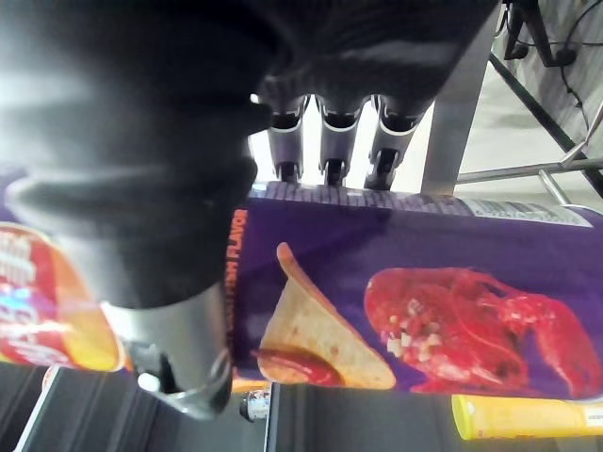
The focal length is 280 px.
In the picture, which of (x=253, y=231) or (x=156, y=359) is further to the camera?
(x=253, y=231)

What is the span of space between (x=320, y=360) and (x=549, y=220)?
0.299ft

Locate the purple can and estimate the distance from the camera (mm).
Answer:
[425, 302], 86 mm

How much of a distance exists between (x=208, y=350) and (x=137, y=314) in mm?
20

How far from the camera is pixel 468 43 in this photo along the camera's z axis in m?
0.07

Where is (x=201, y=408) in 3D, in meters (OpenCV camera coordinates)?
(-0.026, 0.047, 0.078)

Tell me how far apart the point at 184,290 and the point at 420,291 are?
0.07 meters

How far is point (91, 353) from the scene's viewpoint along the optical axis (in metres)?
0.09

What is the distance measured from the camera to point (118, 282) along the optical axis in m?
0.06

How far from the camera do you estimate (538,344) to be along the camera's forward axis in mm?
86

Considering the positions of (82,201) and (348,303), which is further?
(348,303)

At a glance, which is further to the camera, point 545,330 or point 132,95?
point 545,330

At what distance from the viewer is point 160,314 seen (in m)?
0.06

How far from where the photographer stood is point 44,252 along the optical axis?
3.16 inches

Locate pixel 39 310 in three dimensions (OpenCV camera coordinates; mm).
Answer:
(-74, 22, 82)

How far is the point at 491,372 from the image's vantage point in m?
0.09

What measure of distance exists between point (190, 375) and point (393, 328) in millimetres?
58

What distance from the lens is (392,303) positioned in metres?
0.09
